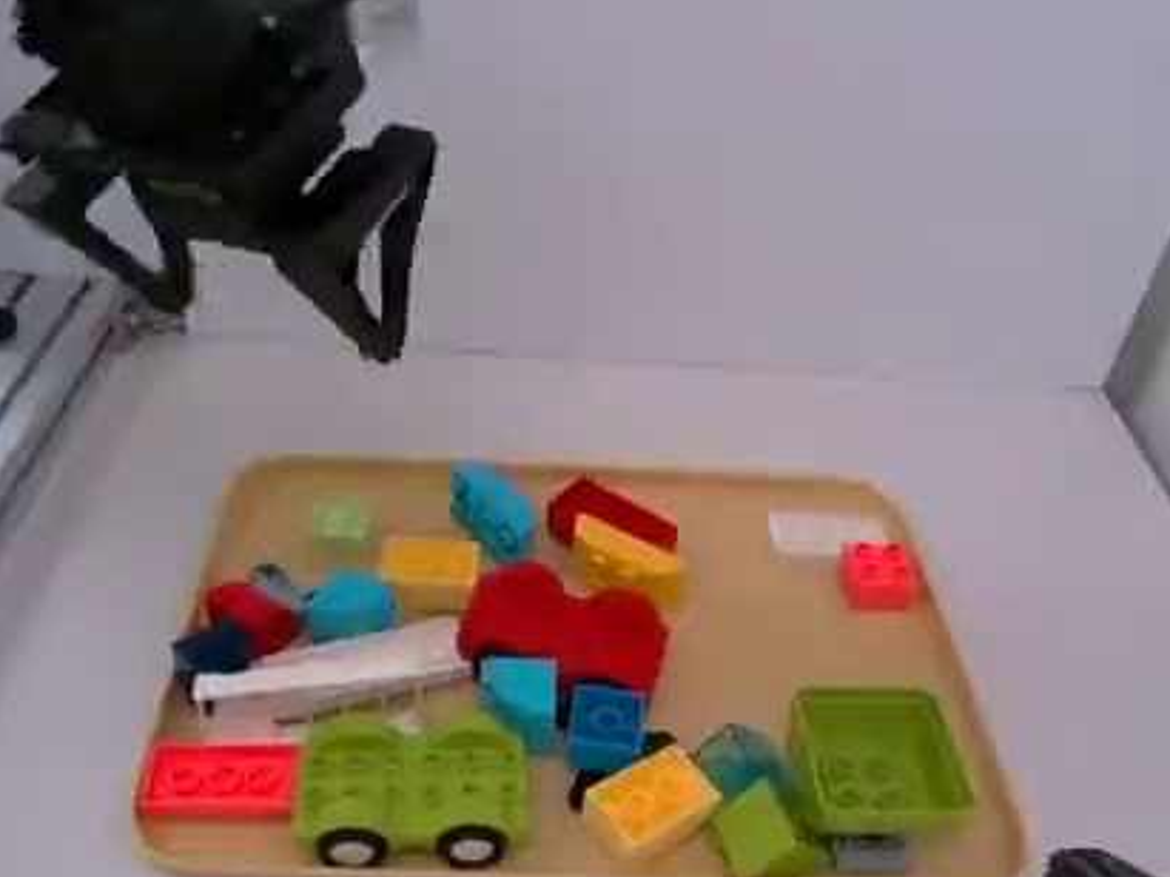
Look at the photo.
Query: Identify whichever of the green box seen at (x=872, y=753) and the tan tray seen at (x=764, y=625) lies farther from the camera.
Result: the tan tray
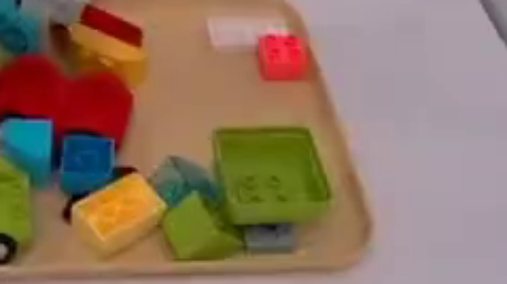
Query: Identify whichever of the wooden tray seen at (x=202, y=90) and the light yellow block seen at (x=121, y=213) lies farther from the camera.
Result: the wooden tray
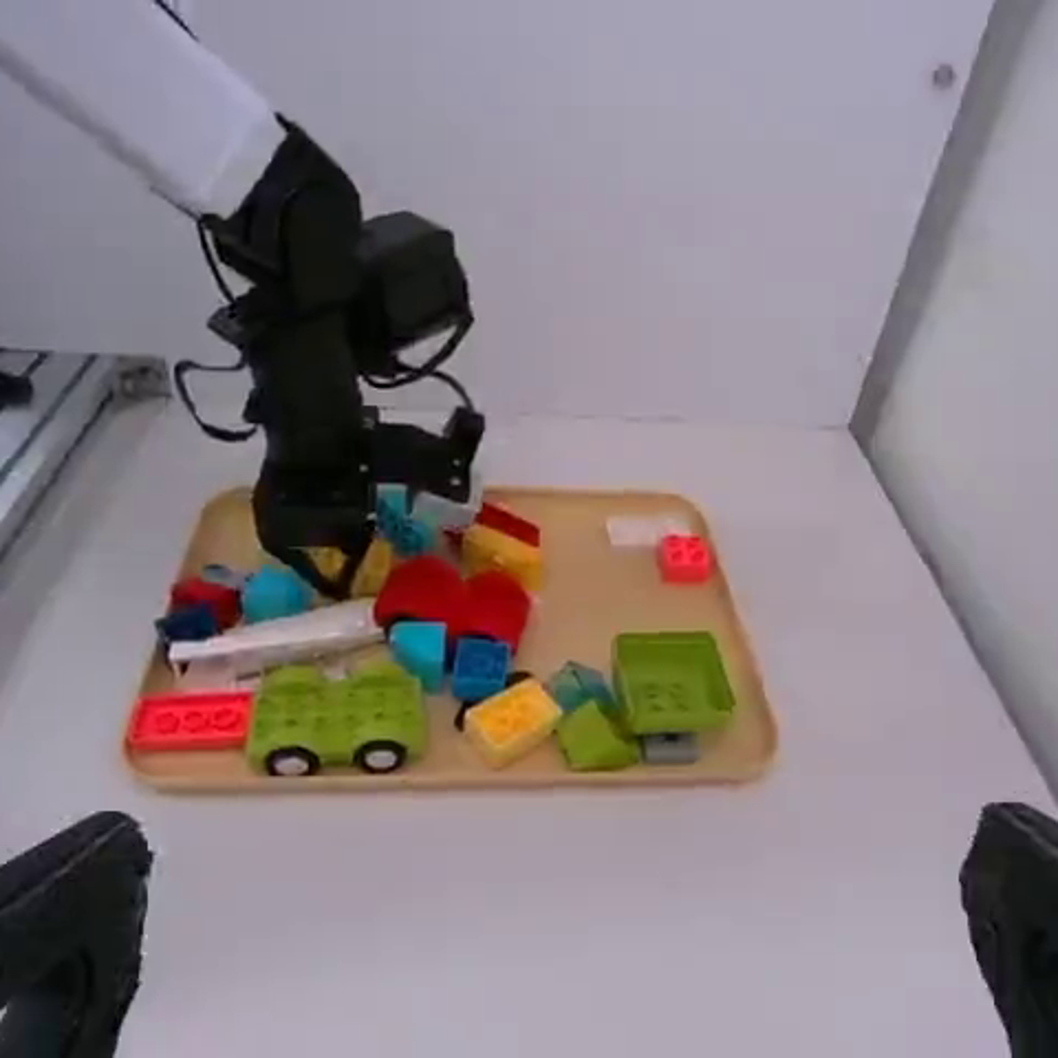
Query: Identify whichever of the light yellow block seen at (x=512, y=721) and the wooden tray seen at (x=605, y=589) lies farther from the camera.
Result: the wooden tray
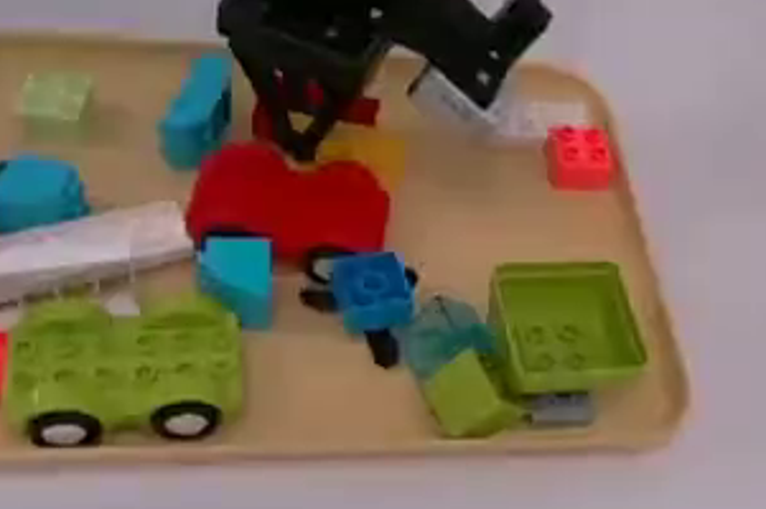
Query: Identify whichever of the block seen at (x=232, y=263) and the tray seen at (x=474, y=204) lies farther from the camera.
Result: the tray
